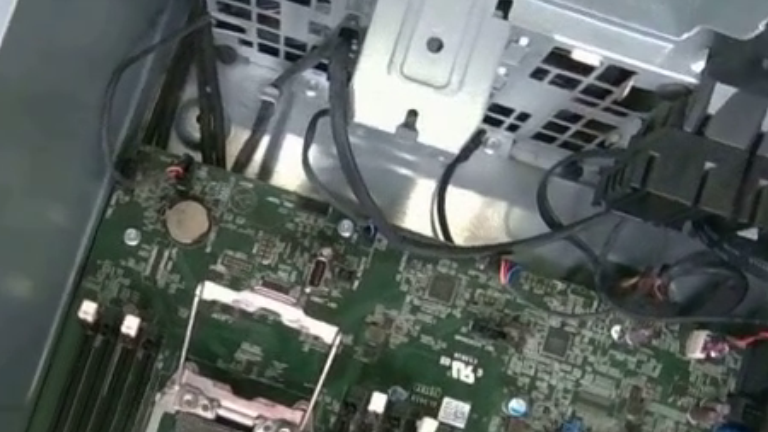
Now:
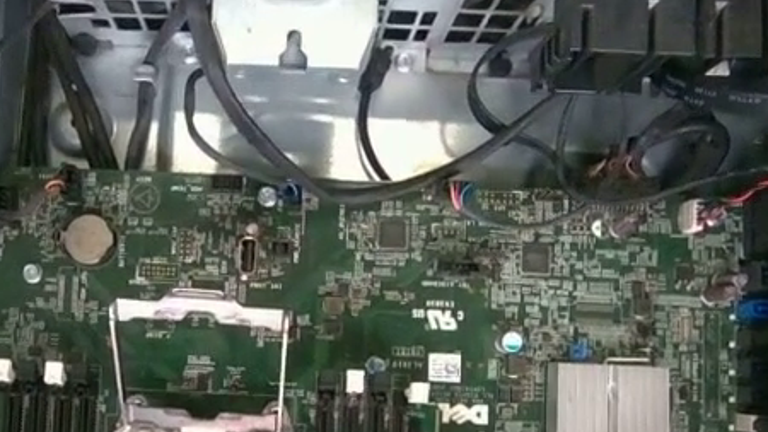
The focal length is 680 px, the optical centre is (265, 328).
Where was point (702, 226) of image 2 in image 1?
[705, 354]
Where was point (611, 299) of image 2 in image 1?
[611, 395]
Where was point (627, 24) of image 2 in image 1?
[682, 177]
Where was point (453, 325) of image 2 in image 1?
[471, 378]
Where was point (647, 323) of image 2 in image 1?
[635, 423]
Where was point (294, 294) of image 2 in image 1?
[345, 316]
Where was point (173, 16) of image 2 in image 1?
[310, 55]
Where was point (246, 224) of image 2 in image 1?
[322, 246]
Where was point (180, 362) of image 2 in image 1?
[234, 345]
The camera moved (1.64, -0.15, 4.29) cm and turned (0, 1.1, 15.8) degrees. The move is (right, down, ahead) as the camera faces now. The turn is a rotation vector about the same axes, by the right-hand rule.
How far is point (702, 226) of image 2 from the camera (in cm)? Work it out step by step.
In image 1: (705, 354)
Lens distortion: small
Without the rotation = (705, 354) rotated by (0, -1.1, -15.8) degrees = (677, 236)
Parallax in x = 677 - 702 = -25 px
Pixels from centre = 677 - 265 = 412 px
Depth = (focal length * move right - pixels from centre * move ahead) / parallax = (680 * 1.64 - 412 * 4.29) / (-25) = (1115.2 - 1767.48) / (-25) = -652.28 / (-25) = 26.1 cm
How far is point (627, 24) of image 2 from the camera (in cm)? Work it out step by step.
In image 1: (682, 177)
Lens distortion: small
Without the rotation = (682, 177) rotated by (0, -1.1, -15.8) degrees = (608, 74)
Parallax in y = 74 - 24 = 50 px
Pixels from centre = 74 - 328 = -254 px
Depth = (focal length * move down - pixels from centre * move ahead) / parallax = (680 * (-0.15) - (-254) * 4.29) / 50 = (-102 - (-1089.66)) / 50 = 987.66 / 50 = 19.8 cm
